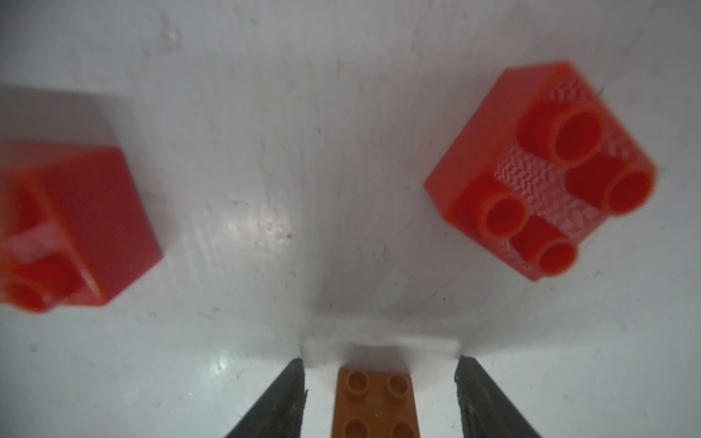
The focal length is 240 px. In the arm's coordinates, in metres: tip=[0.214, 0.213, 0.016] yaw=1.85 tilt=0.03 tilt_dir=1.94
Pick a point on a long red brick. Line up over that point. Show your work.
Long red brick: pixel (76, 227)
Spot straight below the gripper: (373, 354)
Gap right in the image ~ -0.067 m
Gap up in the image ~ 0.064 m
Image right, in the arm's axes = (cos(yaw), sin(yaw)) = (cos(1.85), sin(1.85)) = (-0.276, 0.961)
Image up, in the arm's axes = (-sin(yaw), cos(yaw)) = (-0.961, -0.276)
Move = gap right * image right + gap up * image up = -0.067 * (-0.276, 0.961) + 0.064 * (-0.961, -0.276) = (-0.043, -0.082) m
New position = tip + move = (0.214, 0.213) + (-0.043, -0.082) = (0.171, 0.131) m
Length of the move = sqrt((-0.043)**2 + (-0.082)**2) = 0.093 m
Already lined up (within 0.02 m)? 0.093 >= 0.02, so no
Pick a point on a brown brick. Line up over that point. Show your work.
Brown brick: pixel (375, 402)
Spot straight below the gripper: (373, 354)
Gap right in the image ~ 0.000 m
Gap up in the image ~ -0.008 m
Image right, in the arm's axes = (cos(yaw), sin(yaw)) = (cos(1.85), sin(1.85)) = (-0.276, 0.961)
Image up, in the arm's axes = (-sin(yaw), cos(yaw)) = (-0.961, -0.276)
Move = gap right * image right + gap up * image up = 0.000 * (-0.276, 0.961) + (-0.008) * (-0.961, -0.276) = (0.008, 0.002) m
New position = tip + move = (0.214, 0.213) + (0.008, 0.002) = (0.222, 0.215) m
Length of the move = sqrt(0.008**2 + 0.002**2) = 0.008 m
Already lined up (within 0.02 m)? 0.008 < 0.02, so yes
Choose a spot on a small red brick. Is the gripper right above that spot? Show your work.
Small red brick: pixel (542, 171)
Spot straight below the gripper: (373, 354)
Gap right in the image ~ 0.032 m
Gap up in the image ~ 0.075 m
Image right, in the arm's axes = (cos(yaw), sin(yaw)) = (cos(1.85), sin(1.85)) = (-0.276, 0.961)
Image up, in the arm's axes = (-sin(yaw), cos(yaw)) = (-0.961, -0.276)
Move = gap right * image right + gap up * image up = 0.032 * (-0.276, 0.961) + 0.075 * (-0.961, -0.276) = (-0.081, 0.010) m
New position = tip + move = (0.214, 0.213) + (-0.081, 0.010) = (0.133, 0.223) m
Length of the move = sqrt((-0.081)**2 + 0.010**2) = 0.082 m
Lined up (within 0.02 m)? 0.082 >= 0.02, so no
